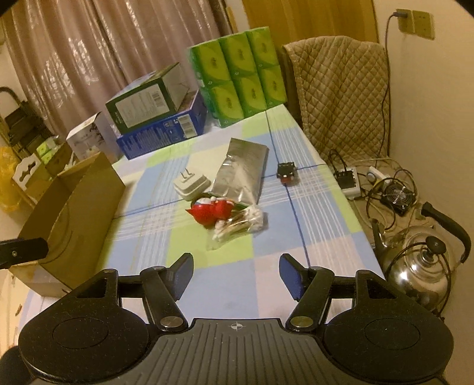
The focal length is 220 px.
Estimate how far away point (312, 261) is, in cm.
27.7
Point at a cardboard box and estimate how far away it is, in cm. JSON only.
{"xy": [155, 96], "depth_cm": 53.1}
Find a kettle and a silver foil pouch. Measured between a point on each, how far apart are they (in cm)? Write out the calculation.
Kettle: pixel (417, 261), depth: about 34.6 cm
Silver foil pouch: pixel (237, 182), depth: about 38.3 cm
Difference in the image plane: about 41.7 cm
Depth difference = 38.3 - 34.6 = 3.7 cm
Distance = sqrt(difference in the image plane^2 + depth difference^2) = sqrt(41.7^2 + 3.7^2) = 41.9 cm
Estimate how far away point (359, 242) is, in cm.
27.2
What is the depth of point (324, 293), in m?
0.071
